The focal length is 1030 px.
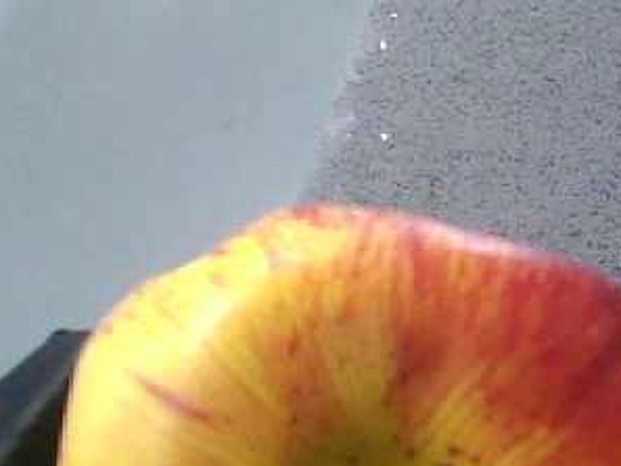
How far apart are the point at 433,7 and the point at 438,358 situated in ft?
2.119

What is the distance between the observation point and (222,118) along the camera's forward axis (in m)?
1.899

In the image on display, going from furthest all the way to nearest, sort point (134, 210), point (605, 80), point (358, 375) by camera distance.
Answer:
1. point (134, 210)
2. point (605, 80)
3. point (358, 375)

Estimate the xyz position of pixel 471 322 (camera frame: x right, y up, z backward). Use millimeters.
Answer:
(14, -8, -93)

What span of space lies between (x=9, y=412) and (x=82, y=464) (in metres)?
0.012

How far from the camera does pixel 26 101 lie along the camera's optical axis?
1995mm

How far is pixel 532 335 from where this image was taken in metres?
0.093

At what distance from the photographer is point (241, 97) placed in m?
1.924

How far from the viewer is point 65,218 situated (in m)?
1.788

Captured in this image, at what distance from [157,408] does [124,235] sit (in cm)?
168.4

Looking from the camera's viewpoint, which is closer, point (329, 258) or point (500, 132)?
point (329, 258)

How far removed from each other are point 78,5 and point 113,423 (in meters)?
2.183

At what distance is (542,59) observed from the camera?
66.0 cm

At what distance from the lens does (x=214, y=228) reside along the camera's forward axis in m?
1.722

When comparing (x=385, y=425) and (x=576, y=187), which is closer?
(x=385, y=425)

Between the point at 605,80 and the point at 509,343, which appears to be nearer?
the point at 509,343

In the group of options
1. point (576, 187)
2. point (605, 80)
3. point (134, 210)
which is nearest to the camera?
point (576, 187)

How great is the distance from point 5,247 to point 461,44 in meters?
1.251

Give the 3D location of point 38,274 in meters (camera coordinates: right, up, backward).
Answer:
(-0.438, -0.066, -1.717)

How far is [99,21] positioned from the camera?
2.121 metres

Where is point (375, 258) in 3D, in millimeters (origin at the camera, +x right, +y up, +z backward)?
(6, -2, -95)

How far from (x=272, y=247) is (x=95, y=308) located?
1598 mm

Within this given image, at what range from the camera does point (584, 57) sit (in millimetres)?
656
